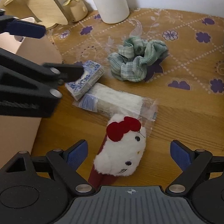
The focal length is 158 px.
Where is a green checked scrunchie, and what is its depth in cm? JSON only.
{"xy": [138, 61], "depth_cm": 21.1}
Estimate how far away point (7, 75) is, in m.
0.072
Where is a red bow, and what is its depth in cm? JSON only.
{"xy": [116, 131], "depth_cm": 16.3}
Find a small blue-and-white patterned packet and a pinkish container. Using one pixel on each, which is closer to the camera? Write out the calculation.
Small blue-and-white patterned packet: pixel (86, 79), depth ~ 22.3 cm
Pinkish container: pixel (7, 127), depth ~ 16.9 cm
Depths: 16.9 < 22.3
Closer to the camera: pinkish container
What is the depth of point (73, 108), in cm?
24.4
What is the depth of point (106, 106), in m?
0.215
